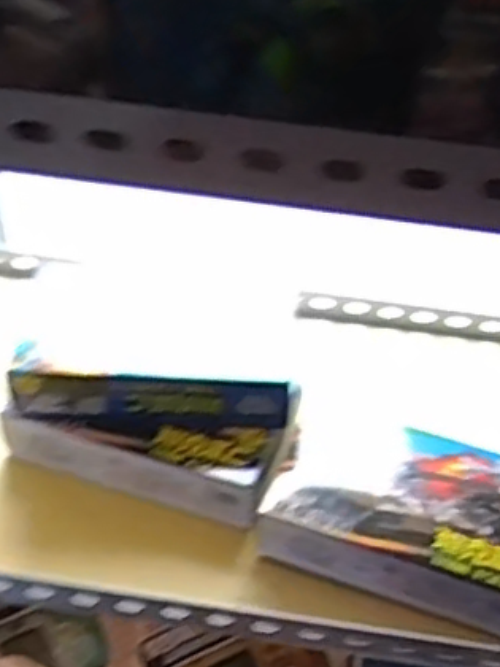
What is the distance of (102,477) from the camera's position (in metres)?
0.58

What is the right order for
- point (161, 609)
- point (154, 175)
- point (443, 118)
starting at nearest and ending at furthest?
point (443, 118)
point (154, 175)
point (161, 609)

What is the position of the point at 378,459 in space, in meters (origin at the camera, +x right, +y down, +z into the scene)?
(0.102, 0.101, 0.743)

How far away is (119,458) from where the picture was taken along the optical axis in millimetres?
567

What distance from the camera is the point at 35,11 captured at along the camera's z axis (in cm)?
28.6

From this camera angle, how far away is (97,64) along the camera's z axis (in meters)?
0.30

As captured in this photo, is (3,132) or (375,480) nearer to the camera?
(3,132)

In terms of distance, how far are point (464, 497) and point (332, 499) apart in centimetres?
7.6

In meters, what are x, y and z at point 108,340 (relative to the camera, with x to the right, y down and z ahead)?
(-0.105, 0.006, 0.724)

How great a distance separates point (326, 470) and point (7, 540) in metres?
0.28

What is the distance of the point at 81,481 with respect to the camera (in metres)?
0.59

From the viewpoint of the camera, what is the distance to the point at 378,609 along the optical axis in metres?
0.53

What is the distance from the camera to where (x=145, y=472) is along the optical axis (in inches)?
22.31

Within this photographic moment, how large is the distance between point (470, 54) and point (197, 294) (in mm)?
467

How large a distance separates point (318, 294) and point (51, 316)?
0.661 feet

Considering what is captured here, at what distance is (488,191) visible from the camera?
29.1cm

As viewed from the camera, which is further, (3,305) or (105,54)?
(3,305)

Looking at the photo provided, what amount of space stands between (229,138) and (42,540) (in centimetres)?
34.1

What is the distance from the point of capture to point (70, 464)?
585 mm

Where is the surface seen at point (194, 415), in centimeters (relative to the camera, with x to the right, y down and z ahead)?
(-3.2, 4.9, 56.2)

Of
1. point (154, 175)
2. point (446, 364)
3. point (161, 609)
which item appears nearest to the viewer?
point (154, 175)

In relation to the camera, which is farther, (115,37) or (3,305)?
(3,305)

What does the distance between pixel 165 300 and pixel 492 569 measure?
1.090ft
